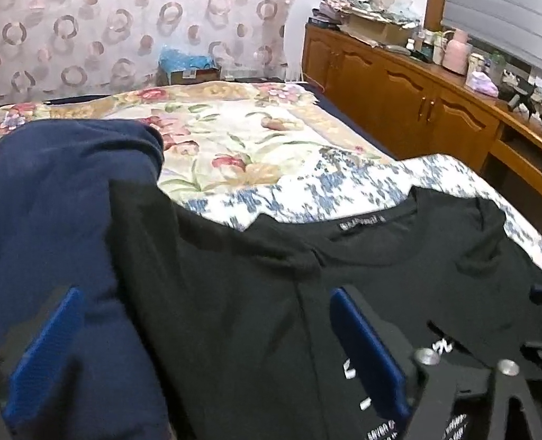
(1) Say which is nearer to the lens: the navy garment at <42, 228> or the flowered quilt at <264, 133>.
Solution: That would be the navy garment.
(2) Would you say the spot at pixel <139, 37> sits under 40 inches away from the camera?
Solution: no
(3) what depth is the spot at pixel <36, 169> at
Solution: That's 172 millimeters.
